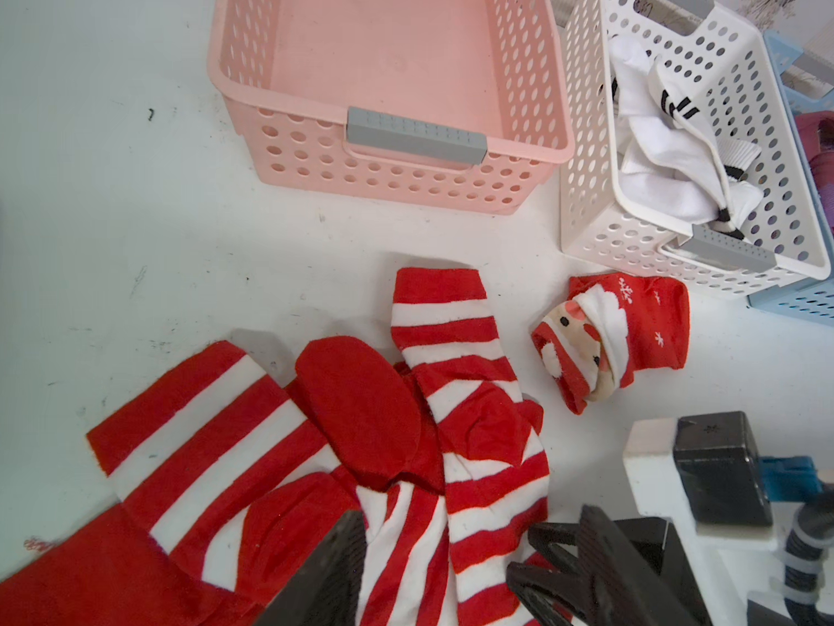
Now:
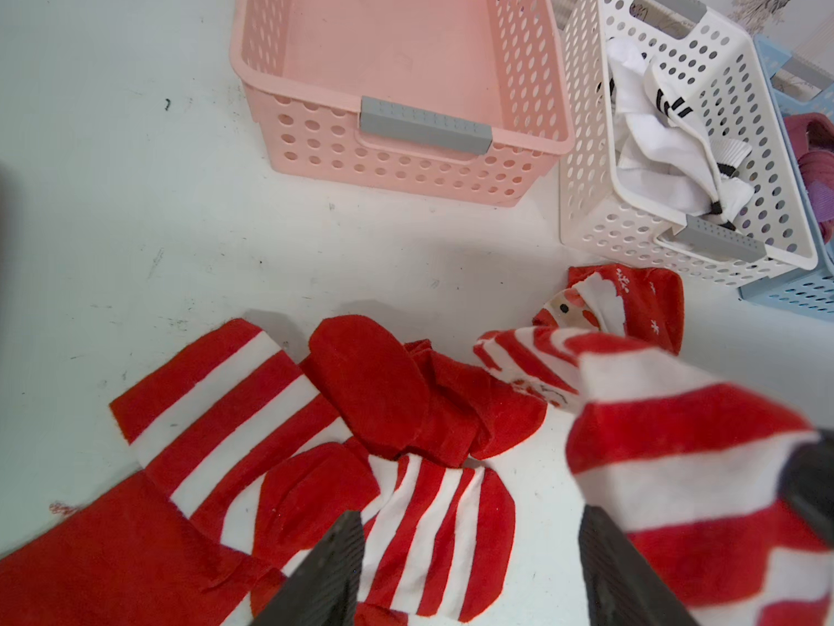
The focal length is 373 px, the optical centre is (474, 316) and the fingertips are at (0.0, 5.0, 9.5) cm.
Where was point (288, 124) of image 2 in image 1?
[273, 135]
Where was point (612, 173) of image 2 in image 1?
[614, 181]
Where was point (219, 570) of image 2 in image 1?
[200, 609]
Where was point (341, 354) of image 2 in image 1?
[329, 378]
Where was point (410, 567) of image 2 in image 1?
[402, 599]
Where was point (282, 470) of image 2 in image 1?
[266, 503]
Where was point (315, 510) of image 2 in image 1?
[300, 545]
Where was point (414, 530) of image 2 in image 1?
[405, 560]
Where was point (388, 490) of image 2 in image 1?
[378, 522]
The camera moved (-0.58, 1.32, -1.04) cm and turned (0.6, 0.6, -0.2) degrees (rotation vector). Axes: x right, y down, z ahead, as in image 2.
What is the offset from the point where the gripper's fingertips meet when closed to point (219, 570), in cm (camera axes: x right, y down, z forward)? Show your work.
In image 1: (200, 609)
Lens distortion: small
Corrected for the turn = (200, 609) rotated by (-0.6, -0.6, 0.2) degrees = (191, 617)
Disparity in y = 617 - 570 = 47 px
Pixels from centre = 617 - 316 = 301 px
Depth = (focal length * move down - pixels from centre * move ahead) / disparity = (373 * 1.32 - 301 * (-1.04)) / 47 = (492.36 - (-313.04)) / 47 = 805.4 / 47 = 17.1 cm
Right of the camera ≈ -11.8 cm
Down from the camera ≈ 10.9 cm
Offset = (right, down, depth) - fingertips = (-11.8, 10.9, 17.1) - (0.0, 5.0, 9.5) = (-11.8, 5.9, 7.6) cm
Between the fingers? no
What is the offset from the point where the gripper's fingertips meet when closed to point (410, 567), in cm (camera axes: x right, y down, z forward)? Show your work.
In image 1: (402, 599)
Lens distortion: small
Corrected for the turn = (402, 599) rotated by (-0.6, -0.6, 0.2) degrees = (396, 606)
Disparity in y = 606 - 567 = 39 px
Pixels from centre = 606 - 316 = 290 px
Depth = (focal length * move down - pixels from centre * move ahead) / disparity = (373 * 1.32 - 290 * (-1.04)) / 39 = (492.36 - (-301.6)) / 39 = 793.96 / 39 = 20.4 cm
Right of the camera ≈ -3.5 cm
Down from the camera ≈ 12.9 cm
Offset = (right, down, depth) - fingertips = (-3.5, 12.9, 20.4) - (0.0, 5.0, 9.5) = (-3.5, 7.9, 10.9) cm
Between the fingers? no
